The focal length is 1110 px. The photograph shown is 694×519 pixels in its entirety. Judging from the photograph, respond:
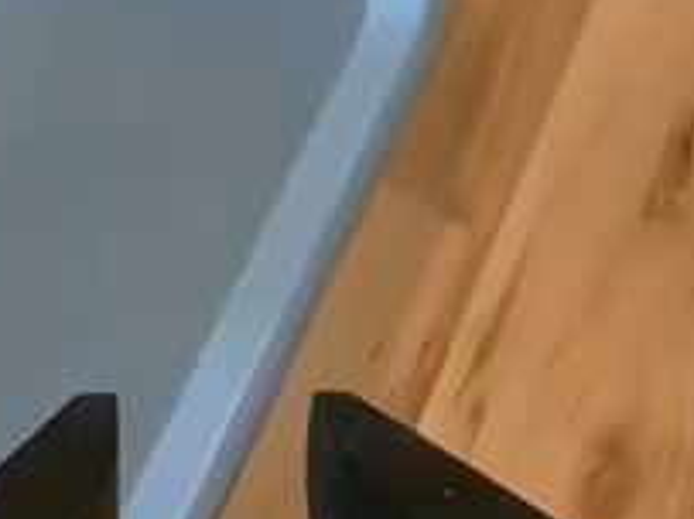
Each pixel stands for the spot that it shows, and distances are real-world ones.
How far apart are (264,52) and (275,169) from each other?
0.044 meters

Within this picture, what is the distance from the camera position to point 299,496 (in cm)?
34.2

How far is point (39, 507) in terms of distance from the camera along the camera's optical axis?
0.246 ft

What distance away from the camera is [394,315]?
1.230ft

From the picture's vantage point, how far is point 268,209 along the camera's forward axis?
0.368 meters

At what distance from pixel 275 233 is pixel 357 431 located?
26.8cm

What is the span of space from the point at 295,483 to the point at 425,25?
161 millimetres

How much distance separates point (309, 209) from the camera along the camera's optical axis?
360mm

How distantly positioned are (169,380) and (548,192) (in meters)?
0.157

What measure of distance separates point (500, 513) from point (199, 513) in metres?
0.240

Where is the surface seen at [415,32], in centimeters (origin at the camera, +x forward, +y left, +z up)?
(38.8, -2.1, 7.7)

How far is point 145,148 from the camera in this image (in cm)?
35.9

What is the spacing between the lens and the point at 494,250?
396 millimetres

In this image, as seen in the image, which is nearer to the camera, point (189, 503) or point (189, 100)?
point (189, 503)

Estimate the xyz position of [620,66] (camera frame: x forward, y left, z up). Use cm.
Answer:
(44.3, -9.9, 7.3)

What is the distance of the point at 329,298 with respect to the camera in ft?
1.207

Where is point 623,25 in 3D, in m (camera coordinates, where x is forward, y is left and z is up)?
(0.451, -0.102, 0.090)

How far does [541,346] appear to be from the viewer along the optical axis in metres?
0.391

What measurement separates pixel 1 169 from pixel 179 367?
8.4 cm
